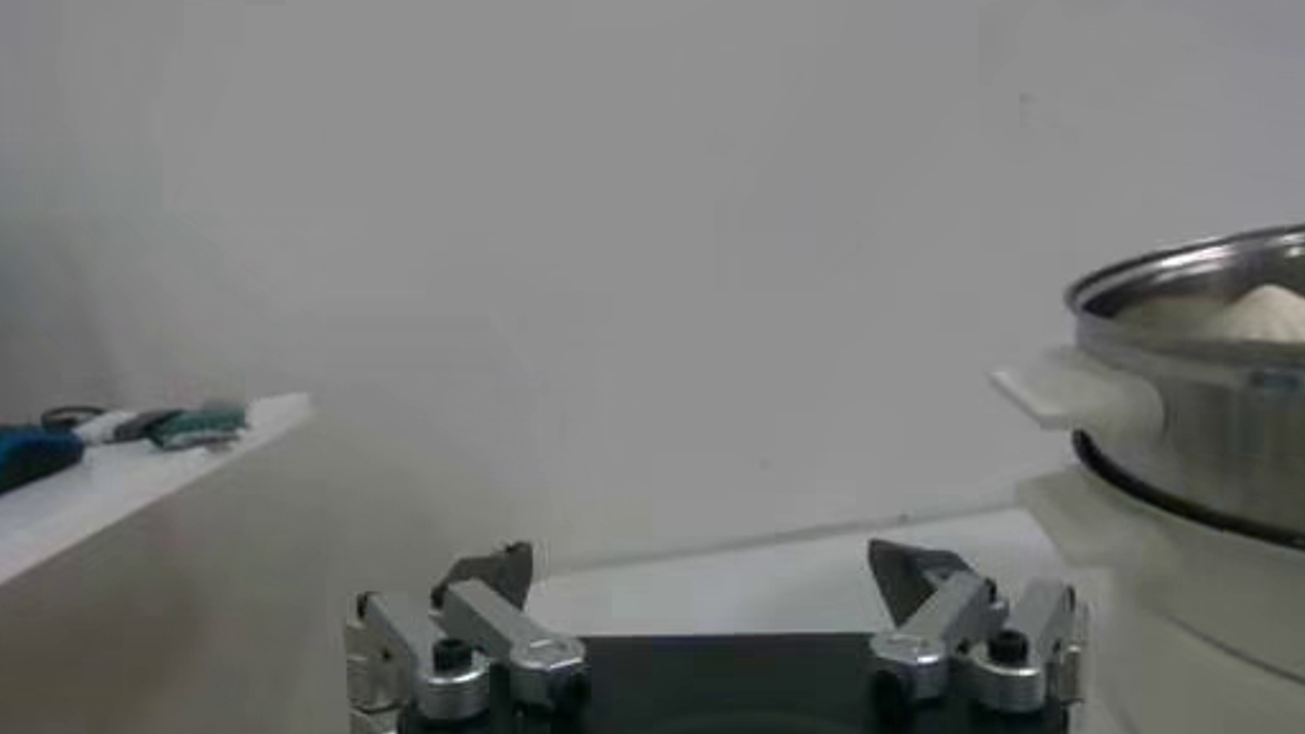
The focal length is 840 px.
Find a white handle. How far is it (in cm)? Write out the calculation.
Location: (1074, 391)
Edges: (991, 381), (1161, 399)
Size in pixels = sqrt((1161 - 991)**2 + (399 - 381)**2) = 171 px
True size ~ 7.5 cm
Distance = focal length * true size / size in pixels = 840 * 7.5 / 171 = 36.8 cm
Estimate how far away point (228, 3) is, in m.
0.653
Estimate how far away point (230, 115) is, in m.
0.673
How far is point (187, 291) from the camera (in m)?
0.709
